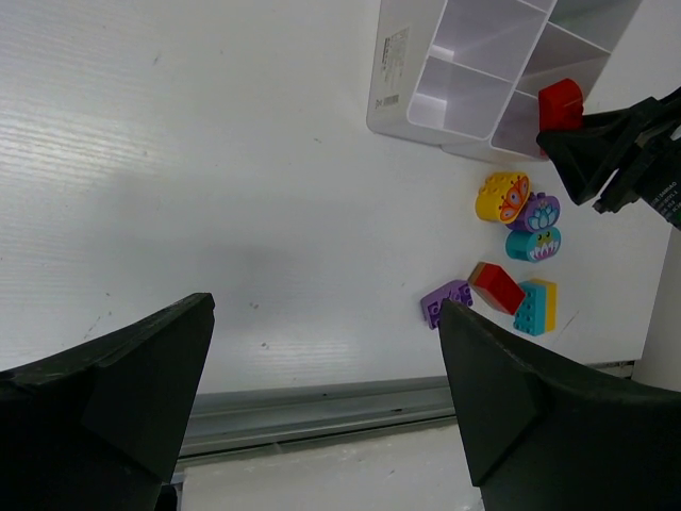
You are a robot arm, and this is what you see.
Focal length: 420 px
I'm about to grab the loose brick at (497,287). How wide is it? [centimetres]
approximately 4.2 centimetres
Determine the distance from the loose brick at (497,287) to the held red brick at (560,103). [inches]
approximately 8.1 inches
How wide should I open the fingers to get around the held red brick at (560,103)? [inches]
approximately 1.5 inches
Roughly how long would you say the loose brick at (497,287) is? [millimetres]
approximately 70 millimetres
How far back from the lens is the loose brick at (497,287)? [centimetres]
approximately 47.9 centimetres
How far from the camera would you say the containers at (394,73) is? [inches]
approximately 14.1 inches
